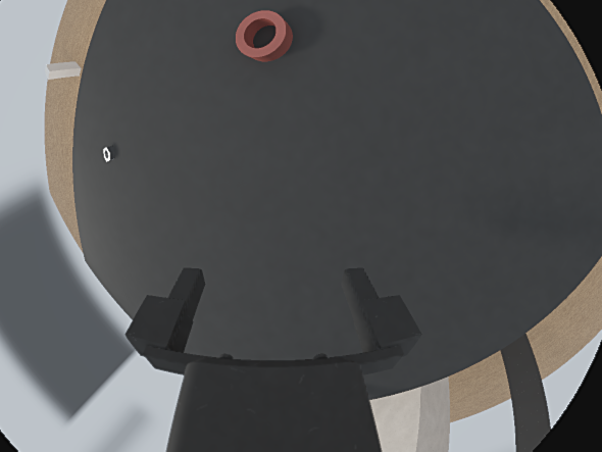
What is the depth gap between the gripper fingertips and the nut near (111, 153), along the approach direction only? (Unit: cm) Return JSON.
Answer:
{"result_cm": 22.3}
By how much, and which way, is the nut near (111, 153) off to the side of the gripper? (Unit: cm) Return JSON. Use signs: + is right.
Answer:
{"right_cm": -29.4}
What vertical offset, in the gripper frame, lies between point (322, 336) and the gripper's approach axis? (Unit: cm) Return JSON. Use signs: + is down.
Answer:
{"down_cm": 20.4}
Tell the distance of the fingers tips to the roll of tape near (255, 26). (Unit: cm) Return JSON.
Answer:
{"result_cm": 22.1}
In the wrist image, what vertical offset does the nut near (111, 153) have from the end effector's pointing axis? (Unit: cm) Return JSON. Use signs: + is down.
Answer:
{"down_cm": -6.7}
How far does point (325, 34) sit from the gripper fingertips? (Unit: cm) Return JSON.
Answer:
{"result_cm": 20.7}
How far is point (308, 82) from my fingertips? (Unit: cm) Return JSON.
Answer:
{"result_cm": 16.7}
